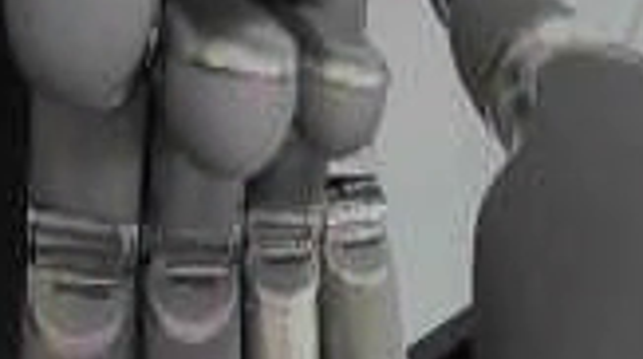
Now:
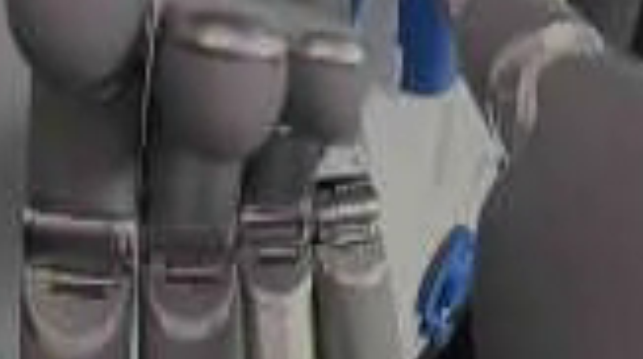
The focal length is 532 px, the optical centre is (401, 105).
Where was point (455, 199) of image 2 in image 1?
hidden
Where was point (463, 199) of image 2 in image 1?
hidden
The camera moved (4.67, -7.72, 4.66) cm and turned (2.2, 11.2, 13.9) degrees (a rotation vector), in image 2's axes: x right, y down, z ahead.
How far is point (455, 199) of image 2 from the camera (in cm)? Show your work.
In image 1: hidden, so can't triangulate
Depth ≈ 33.4 cm
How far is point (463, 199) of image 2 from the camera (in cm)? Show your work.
In image 1: hidden, so can't triangulate
Depth ≈ 34.3 cm
